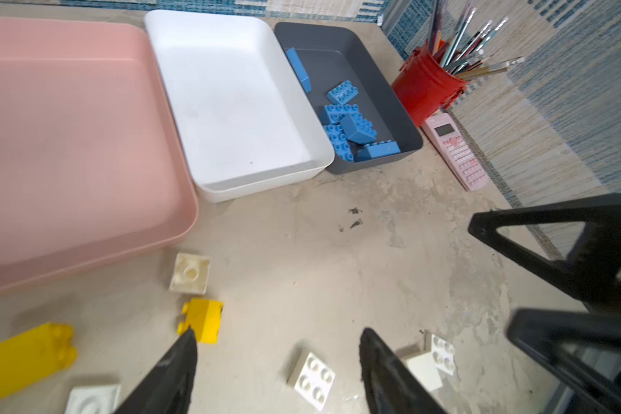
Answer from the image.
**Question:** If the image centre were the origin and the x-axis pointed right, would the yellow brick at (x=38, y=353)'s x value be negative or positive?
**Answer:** Negative.

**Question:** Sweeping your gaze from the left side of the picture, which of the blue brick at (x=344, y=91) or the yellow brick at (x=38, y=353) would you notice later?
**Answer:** The blue brick.

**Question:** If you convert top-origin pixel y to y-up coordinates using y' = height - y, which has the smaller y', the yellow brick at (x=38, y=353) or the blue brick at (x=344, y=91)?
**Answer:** The yellow brick.

